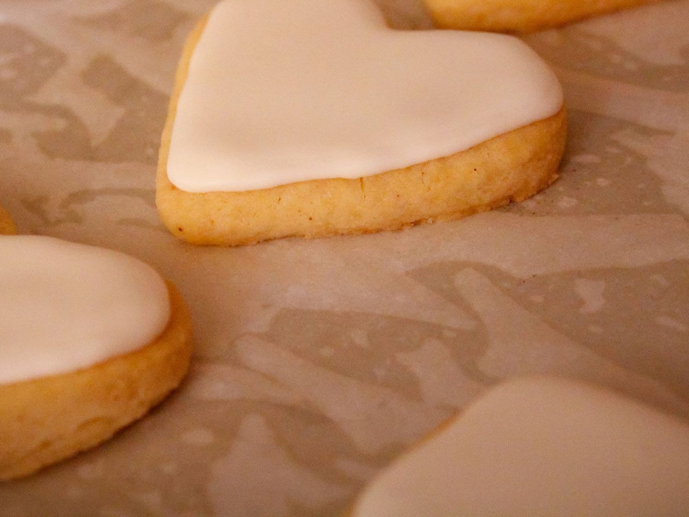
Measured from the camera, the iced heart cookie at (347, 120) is 236 mm away.
